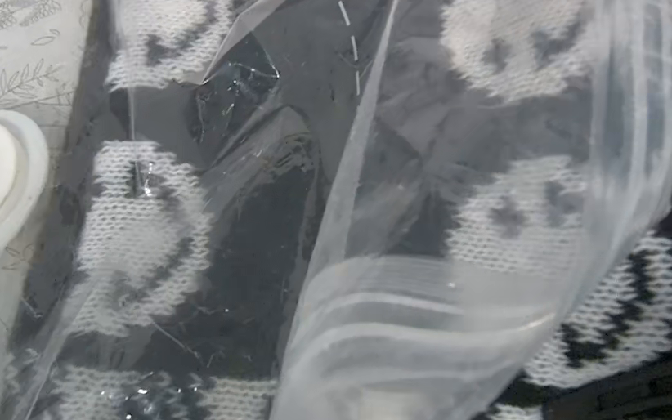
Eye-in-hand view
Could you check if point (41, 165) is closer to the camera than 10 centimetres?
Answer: no
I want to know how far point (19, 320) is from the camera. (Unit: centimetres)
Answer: 18.8 centimetres
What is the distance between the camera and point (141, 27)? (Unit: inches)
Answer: 9.1 inches
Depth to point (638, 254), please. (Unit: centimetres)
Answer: 18.5 centimetres
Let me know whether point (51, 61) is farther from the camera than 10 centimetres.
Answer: yes
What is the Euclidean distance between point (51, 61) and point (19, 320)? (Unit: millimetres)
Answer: 100 millimetres
